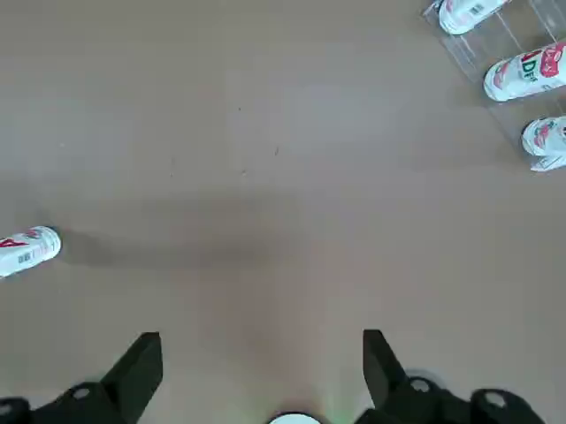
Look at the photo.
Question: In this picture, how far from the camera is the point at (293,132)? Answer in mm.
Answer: 616 mm

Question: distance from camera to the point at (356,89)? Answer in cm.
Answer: 60.0 cm

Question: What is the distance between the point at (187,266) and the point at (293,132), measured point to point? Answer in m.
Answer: 0.326 m

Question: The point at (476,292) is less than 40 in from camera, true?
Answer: Yes

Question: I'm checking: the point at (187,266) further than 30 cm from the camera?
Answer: Yes

